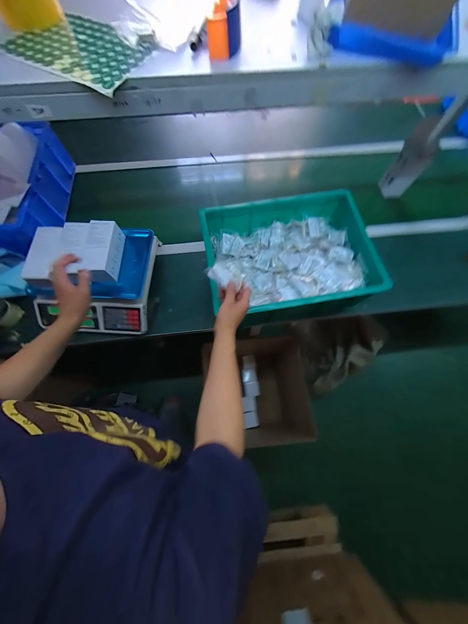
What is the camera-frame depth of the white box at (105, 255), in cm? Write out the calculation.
Edges: (107, 221), (97, 281)
Actual span across the line of sight ~ 18.3 cm
Apparent span = sqrt((107 - 97)**2 + (281 - 221)**2) = 61 px
Focal length ~ 220 px
Depth = focal length * actual span / apparent span = 220 * 18.3 / 61 = 66.0 cm
